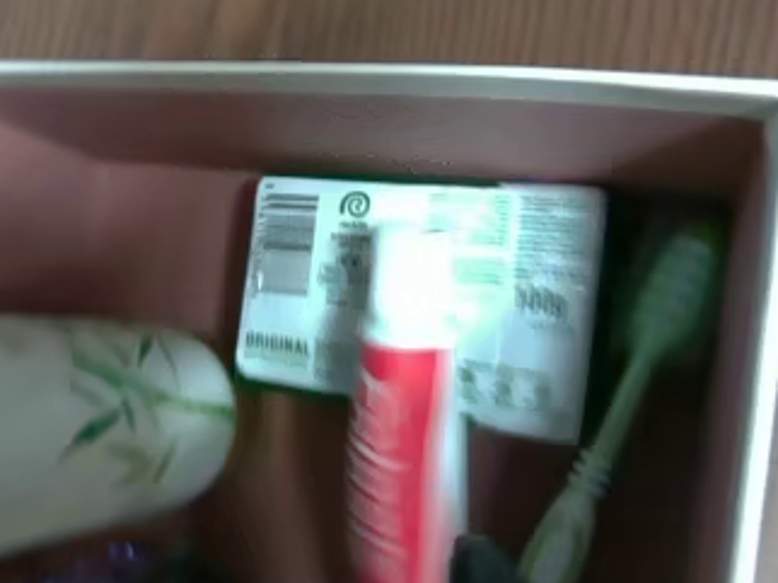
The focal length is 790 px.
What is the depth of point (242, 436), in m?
0.232
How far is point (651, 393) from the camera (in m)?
0.186
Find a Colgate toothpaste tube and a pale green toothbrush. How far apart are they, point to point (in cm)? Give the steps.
Colgate toothpaste tube: pixel (407, 419), depth ~ 16.5 cm
Pale green toothbrush: pixel (670, 320), depth ~ 16.7 cm
Difference across the image ~ 6.0 cm
Depth difference = 16.7 - 16.5 = 0.2 cm
Straight-line distance = sqrt(difference across the image**2 + depth difference**2) = sqrt(6.0**2 + 0.2**2) = 6.0 cm
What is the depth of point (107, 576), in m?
0.205
